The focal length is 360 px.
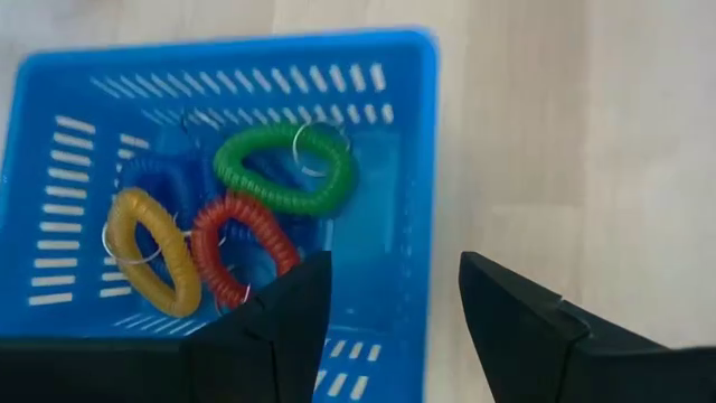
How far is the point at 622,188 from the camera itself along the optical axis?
14.0 cm

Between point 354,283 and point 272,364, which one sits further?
point 354,283

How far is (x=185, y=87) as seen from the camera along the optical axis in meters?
0.139

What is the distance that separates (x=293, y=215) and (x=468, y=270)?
0.081 metres

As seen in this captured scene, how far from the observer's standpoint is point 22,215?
0.436ft

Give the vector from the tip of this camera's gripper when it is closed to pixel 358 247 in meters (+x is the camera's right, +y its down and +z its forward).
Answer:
(-0.011, 0.000, 0.048)

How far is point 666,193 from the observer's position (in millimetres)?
137

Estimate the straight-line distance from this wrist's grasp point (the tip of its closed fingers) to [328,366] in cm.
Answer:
5.2

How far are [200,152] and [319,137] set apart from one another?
0.054 meters

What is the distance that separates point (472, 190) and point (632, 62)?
8.2 centimetres

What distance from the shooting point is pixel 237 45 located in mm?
118

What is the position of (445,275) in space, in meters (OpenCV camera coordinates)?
(0.035, 0.029, 0.150)

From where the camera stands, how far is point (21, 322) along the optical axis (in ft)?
0.441

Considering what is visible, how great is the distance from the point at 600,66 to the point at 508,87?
37mm

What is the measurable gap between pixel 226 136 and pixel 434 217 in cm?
10.3

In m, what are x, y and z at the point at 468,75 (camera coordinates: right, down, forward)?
(0.047, -0.056, 0.158)

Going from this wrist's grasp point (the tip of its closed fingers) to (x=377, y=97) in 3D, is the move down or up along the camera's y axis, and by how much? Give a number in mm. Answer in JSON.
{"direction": "up", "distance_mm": 59}

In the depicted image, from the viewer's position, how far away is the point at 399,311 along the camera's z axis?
0.151 metres

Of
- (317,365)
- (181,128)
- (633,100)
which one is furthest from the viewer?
(181,128)

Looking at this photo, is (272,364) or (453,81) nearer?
(272,364)

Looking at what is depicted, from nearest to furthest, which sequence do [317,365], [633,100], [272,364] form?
[272,364], [317,365], [633,100]

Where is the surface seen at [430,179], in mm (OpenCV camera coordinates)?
(19, -7, 99)

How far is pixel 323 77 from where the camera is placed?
12.5 centimetres

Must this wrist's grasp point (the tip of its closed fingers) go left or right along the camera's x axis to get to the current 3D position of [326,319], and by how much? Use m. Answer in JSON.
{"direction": "left", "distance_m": 0.019}

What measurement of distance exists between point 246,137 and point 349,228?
0.058 m

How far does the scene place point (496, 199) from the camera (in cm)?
14.9

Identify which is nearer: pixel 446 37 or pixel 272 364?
pixel 272 364
